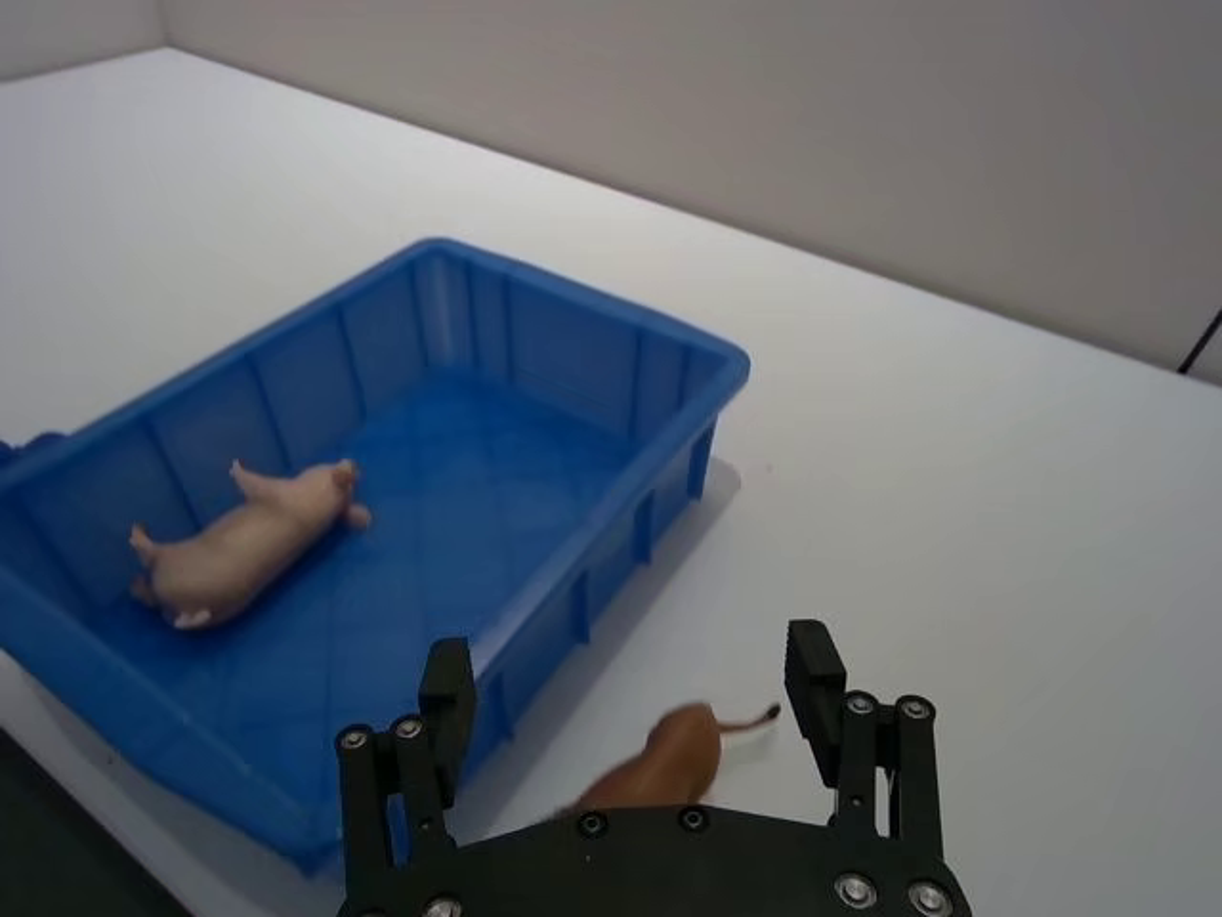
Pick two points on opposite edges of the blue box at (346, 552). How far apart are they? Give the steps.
Actual span: about 24.6 cm
Opposite edges: (82, 715), (703, 333)
Span in the image = sqrt((703 - 82)^2 + (715 - 333)^2) = 729 px
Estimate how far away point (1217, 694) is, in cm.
28.3
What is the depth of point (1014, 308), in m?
0.480
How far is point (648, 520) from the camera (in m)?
0.292
